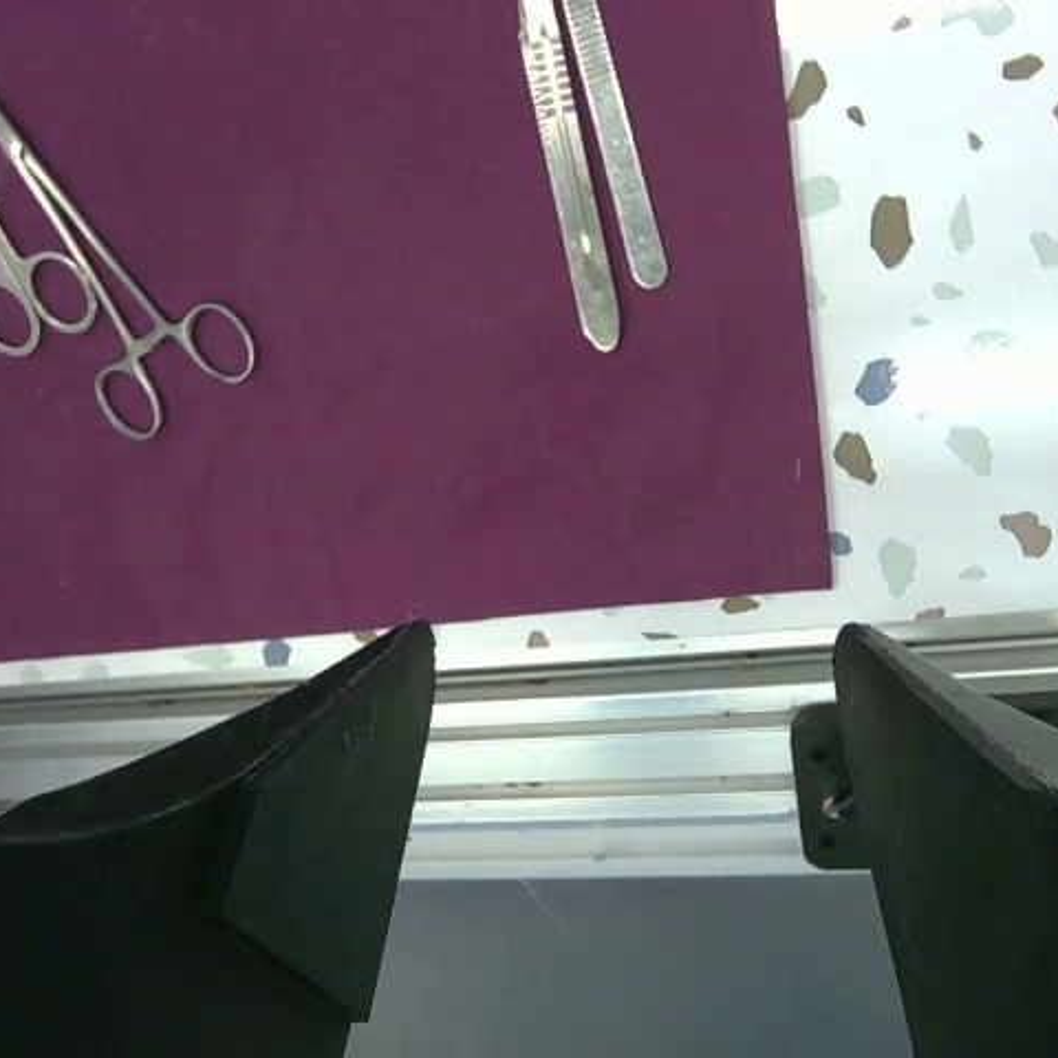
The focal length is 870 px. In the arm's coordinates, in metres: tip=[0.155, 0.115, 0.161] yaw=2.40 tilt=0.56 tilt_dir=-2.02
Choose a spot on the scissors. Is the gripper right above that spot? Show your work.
Scissors: pixel (54, 199)
Spot straight below the gripper: (718, 447)
Gap right in the picture ≈ -0.229 m
Gap up in the picture ≈ 0.079 m
Picture right, in the arm's axes = (cos(yaw), sin(yaw)) = (cos(2.40), sin(2.40)) = (-0.737, 0.675)
Picture up, in the arm's axes = (-sin(yaw), cos(yaw)) = (-0.675, -0.737)
Move = gap right × picture right + gap up × picture up = -0.229 × (-0.737, 0.675) + 0.079 × (-0.675, -0.737) = (0.115, -0.213) m
Target = tip + move = (0.155, 0.115) + (0.115, -0.213) = (0.270, -0.098) m
Distance to move = √(0.115² + (-0.213)²) = 0.242 m
Lined up (within 0.02 m)? 0.242 ≥ 0.02, so no
